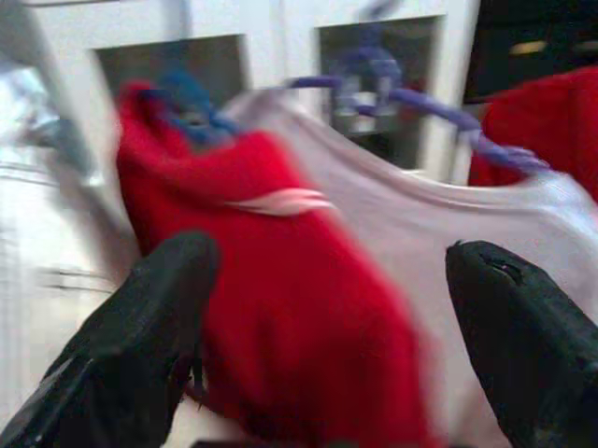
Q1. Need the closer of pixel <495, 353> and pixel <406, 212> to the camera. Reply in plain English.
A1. That's pixel <495, 353>.

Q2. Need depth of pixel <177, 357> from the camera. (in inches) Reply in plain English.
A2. I'd say 2.9 inches.

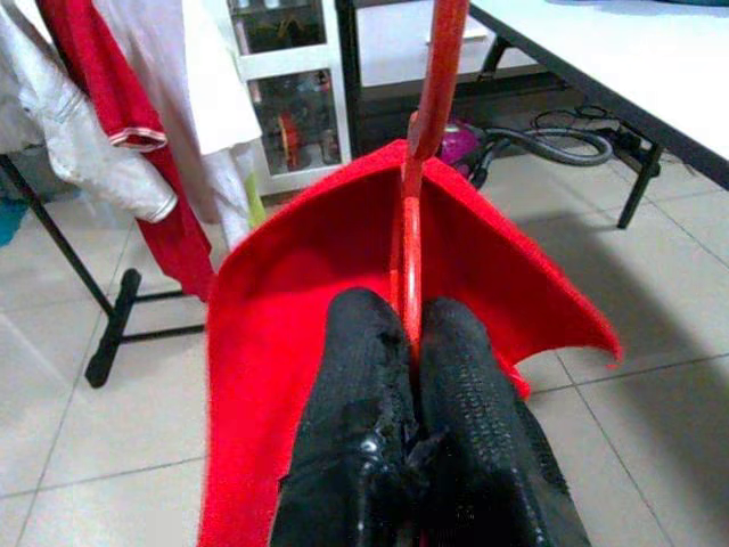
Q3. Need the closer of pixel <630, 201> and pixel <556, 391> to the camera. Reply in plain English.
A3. That's pixel <556, 391>.

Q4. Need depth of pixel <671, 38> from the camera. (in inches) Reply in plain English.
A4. I'd say 16.3 inches.

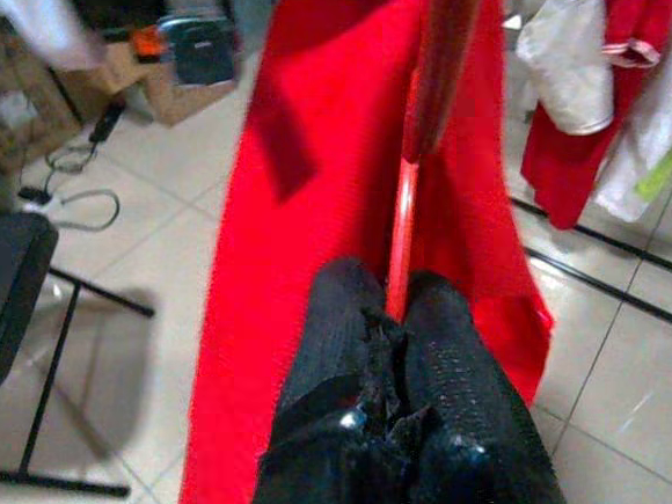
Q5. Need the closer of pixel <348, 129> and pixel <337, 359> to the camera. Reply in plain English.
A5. That's pixel <337, 359>.

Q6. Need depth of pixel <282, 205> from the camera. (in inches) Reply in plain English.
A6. I'd say 4.6 inches.

